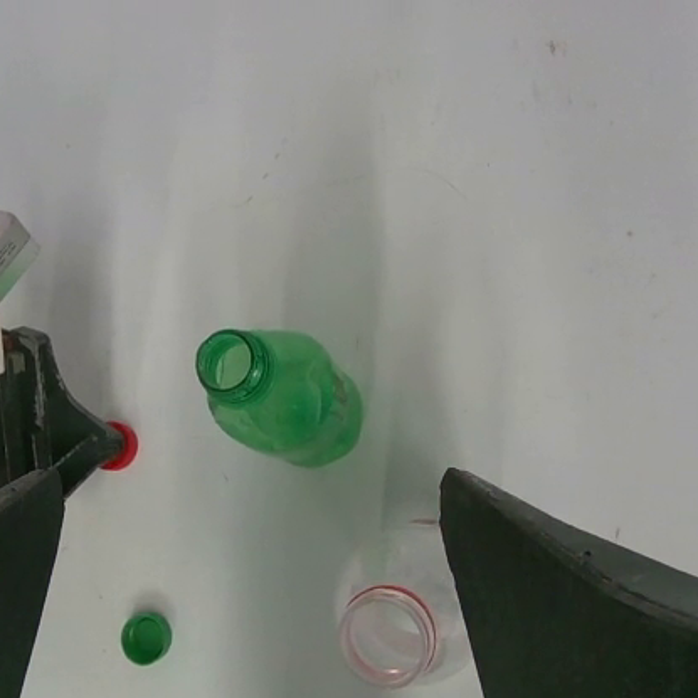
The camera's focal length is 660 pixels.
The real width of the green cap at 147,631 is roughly 0.032 m.
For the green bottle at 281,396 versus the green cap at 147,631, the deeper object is the green cap.
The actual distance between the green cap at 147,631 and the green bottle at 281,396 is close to 0.217 m.
